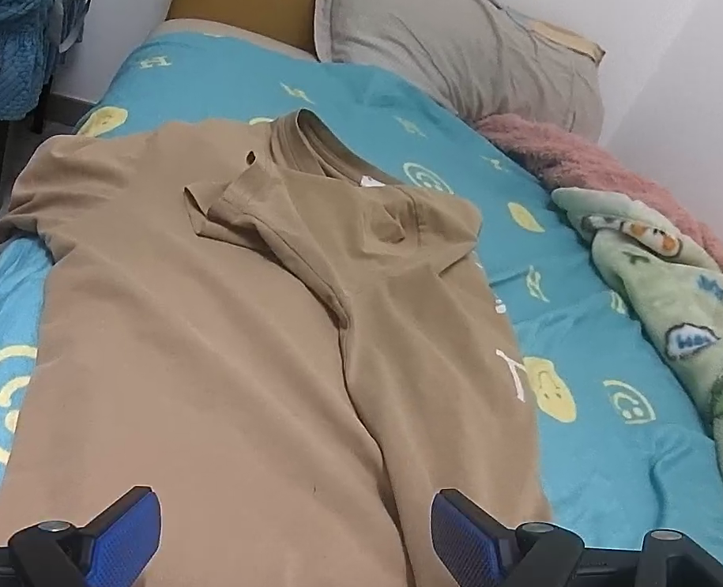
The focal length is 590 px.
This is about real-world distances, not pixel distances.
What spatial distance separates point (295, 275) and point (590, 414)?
0.297 metres

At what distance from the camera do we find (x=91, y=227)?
359 millimetres

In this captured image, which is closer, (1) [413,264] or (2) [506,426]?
(2) [506,426]

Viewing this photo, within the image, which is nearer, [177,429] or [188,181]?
[177,429]

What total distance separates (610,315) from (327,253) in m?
0.463

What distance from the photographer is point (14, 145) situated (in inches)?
40.79

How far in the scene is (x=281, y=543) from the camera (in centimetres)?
24.6

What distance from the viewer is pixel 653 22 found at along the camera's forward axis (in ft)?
4.047

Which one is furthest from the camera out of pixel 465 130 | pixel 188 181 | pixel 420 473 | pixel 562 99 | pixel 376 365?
pixel 562 99

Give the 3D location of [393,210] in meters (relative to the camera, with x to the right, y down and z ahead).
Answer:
(0.027, -0.070, 0.496)

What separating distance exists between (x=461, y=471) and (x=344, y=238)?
0.208m

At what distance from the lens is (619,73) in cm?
131.3

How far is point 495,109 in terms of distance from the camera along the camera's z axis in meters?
1.081

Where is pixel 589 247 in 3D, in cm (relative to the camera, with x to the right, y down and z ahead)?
(36.6, -7.9, 89.3)

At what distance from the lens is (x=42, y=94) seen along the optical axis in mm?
1084

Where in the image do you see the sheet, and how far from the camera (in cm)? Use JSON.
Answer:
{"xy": [593, 313], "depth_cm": 69.6}

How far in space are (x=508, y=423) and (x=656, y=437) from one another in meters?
0.295

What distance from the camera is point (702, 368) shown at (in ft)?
2.189
